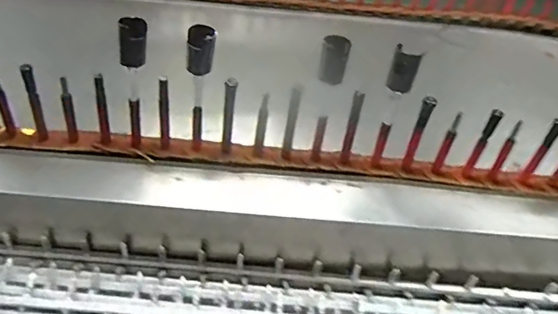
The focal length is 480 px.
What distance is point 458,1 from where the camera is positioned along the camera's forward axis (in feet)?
4.492

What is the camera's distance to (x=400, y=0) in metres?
1.352

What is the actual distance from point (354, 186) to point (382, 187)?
5.0 cm

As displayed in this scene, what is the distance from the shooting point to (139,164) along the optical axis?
2.665 feet

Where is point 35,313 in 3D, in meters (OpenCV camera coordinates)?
(-0.374, 0.237, 0.758)

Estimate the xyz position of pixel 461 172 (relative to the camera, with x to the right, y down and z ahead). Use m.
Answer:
(0.318, 0.025, 0.854)

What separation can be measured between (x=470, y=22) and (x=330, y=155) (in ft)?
2.755

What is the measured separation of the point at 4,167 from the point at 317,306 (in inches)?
22.29

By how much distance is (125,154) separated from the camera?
2.684 feet

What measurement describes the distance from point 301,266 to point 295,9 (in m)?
0.819

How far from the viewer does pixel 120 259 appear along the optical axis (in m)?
0.839

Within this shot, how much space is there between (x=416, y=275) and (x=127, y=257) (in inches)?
19.89

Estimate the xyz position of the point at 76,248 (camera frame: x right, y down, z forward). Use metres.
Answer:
(-0.348, 0.154, 0.836)

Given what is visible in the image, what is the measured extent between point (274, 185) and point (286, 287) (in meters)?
0.172

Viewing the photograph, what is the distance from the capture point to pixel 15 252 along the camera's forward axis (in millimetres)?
826

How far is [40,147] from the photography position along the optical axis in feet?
2.683

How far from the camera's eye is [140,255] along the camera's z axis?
84.8cm

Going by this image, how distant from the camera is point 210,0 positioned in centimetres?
135.2
